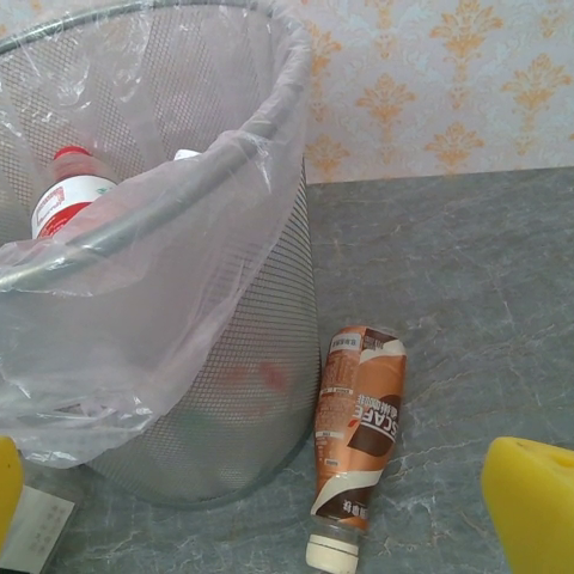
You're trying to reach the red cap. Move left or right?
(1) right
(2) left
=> 2
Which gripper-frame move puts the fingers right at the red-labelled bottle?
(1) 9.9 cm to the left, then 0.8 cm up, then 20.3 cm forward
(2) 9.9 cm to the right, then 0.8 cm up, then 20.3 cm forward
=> 1
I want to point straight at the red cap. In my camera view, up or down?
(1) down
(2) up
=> 2
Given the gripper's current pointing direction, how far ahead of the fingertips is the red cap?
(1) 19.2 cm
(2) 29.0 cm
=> 2
